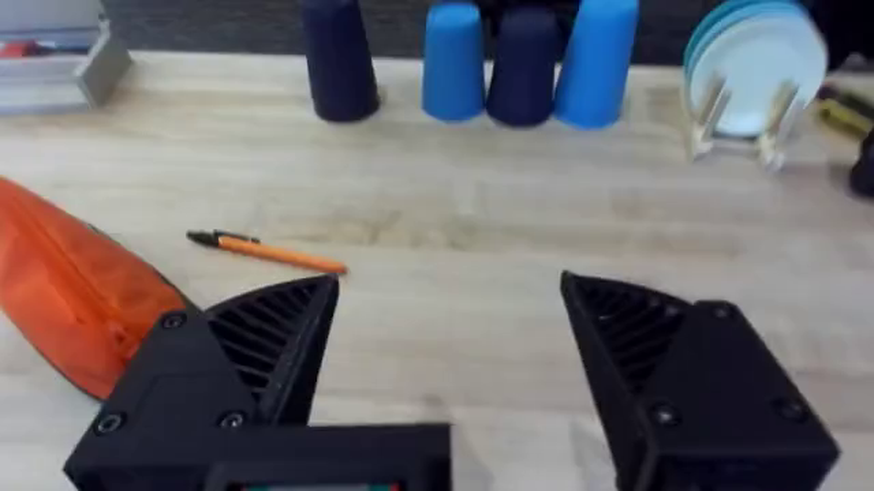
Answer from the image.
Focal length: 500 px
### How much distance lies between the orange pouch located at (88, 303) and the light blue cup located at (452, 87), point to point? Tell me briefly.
~14.8 in

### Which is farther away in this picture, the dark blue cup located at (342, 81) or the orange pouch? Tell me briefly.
The dark blue cup lies farther out.

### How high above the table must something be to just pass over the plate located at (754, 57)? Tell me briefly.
Its top is 4.6 in up.

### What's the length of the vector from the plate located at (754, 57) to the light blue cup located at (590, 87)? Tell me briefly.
It comes to 5.9 in.

